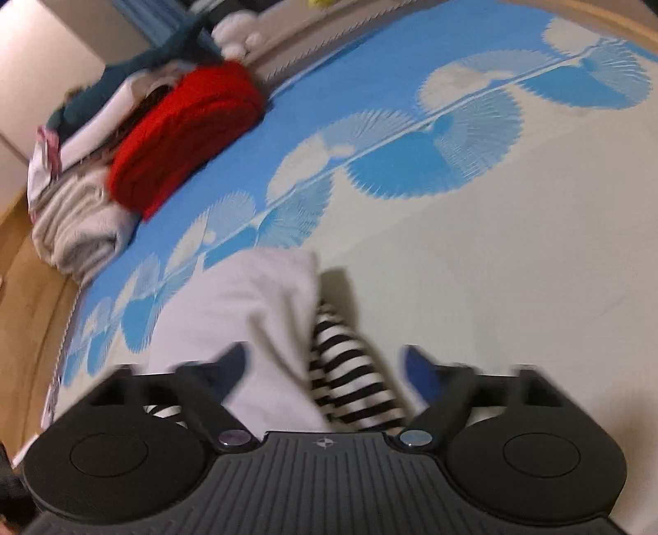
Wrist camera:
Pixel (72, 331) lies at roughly 94.6 cm from the camera.
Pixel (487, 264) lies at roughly 23.6 cm from the camera.
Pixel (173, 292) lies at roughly 53.1 cm from the camera.
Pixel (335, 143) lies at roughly 47.9 cm from the camera.
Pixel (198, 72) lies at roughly 75.1 cm from the camera.
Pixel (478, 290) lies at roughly 23.0 cm from the camera.
